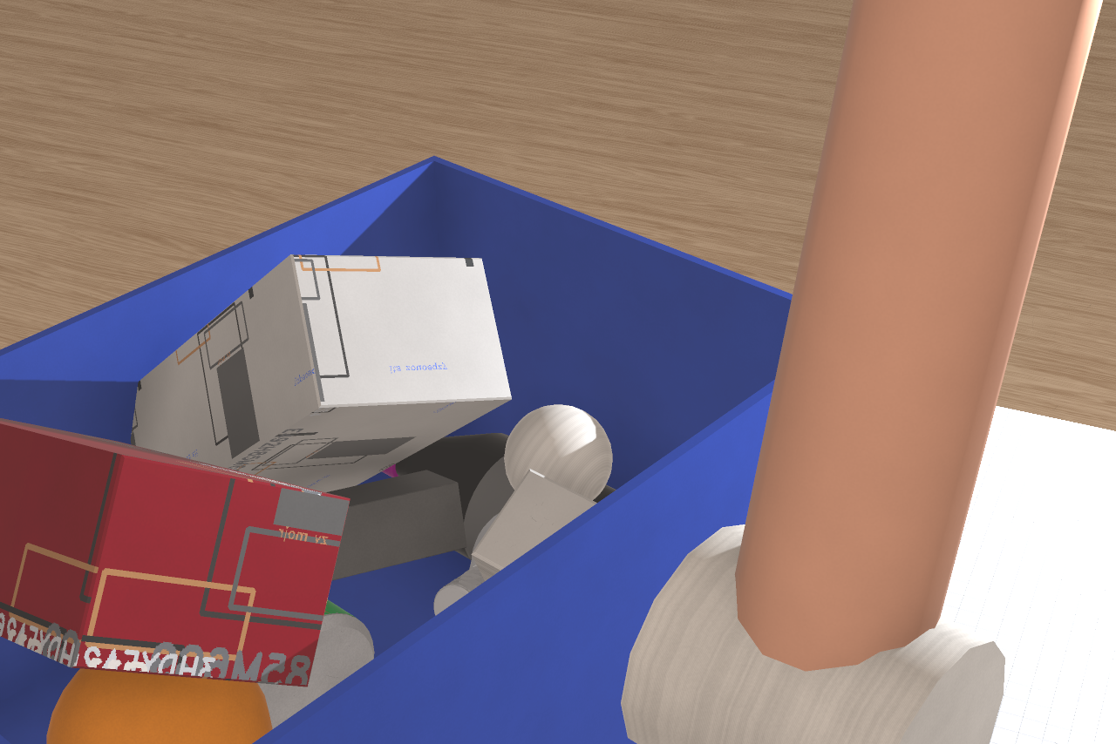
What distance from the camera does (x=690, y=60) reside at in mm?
3100

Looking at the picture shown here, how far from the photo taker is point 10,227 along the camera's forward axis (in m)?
2.533

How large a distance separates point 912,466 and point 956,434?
1.5 centimetres

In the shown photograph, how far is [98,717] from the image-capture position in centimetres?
58.9

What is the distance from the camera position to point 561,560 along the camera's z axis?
0.570 meters

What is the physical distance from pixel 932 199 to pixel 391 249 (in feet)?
1.454

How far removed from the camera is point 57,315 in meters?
2.301

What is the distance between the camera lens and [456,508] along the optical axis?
0.702 meters

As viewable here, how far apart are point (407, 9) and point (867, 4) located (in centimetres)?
302.3

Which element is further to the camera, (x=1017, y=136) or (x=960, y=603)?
(x=960, y=603)

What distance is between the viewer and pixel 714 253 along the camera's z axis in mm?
2440

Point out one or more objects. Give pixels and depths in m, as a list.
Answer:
- ball (561, 449): 0.678 m

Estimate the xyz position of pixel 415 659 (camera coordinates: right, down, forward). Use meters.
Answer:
(-0.046, 0.093, 0.525)

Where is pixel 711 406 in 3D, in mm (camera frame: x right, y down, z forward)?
(72, 16, 767)

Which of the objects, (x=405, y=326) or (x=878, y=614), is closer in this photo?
(x=878, y=614)

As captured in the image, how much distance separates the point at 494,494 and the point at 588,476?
0.340 ft

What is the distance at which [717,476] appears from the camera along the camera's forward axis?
0.635 meters
